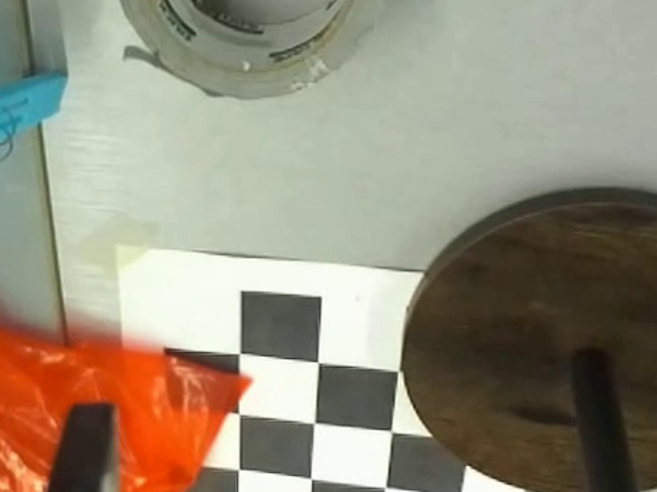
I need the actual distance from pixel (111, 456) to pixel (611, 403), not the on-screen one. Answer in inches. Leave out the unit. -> 14.4
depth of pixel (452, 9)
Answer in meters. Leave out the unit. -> 0.447
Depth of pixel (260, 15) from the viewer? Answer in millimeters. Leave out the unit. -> 455
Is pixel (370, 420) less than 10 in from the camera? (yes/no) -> no
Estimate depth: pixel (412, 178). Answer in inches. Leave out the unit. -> 19.1
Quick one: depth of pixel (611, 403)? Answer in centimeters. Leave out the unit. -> 47.1
